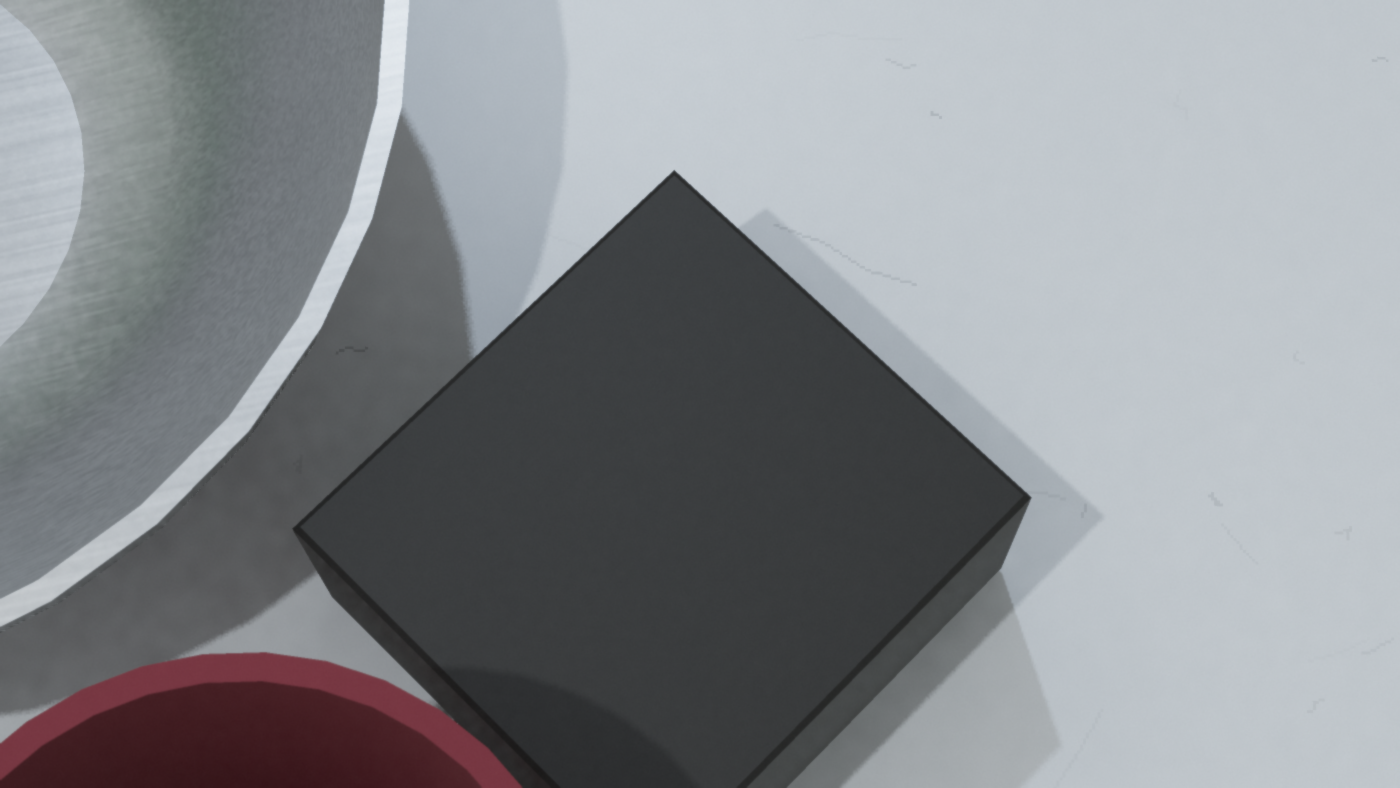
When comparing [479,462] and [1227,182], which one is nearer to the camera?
[479,462]

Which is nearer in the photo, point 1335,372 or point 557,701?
point 557,701

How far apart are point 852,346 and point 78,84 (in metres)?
0.12

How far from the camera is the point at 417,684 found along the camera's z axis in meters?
0.36

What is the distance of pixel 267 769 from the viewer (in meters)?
0.30

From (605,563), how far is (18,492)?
8.5 cm

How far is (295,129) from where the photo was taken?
363 millimetres

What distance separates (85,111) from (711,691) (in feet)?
0.43

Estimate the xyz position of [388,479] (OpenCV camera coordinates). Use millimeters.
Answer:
(-38, 11, 332)

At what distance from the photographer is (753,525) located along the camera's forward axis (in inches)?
12.98

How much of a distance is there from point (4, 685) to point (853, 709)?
115mm

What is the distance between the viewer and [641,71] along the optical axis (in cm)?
39.0

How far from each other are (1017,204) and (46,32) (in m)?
0.14

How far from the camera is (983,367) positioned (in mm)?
376

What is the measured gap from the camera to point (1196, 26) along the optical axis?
0.39m

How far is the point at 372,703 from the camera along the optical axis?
0.890 ft

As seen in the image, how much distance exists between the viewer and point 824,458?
332mm

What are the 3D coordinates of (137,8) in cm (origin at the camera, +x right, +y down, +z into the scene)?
(-8.1, -5.5, 38.5)

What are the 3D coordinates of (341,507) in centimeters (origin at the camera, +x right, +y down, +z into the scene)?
(-4.4, 1.4, 33.1)

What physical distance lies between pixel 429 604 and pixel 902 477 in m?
0.06

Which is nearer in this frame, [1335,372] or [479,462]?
[479,462]
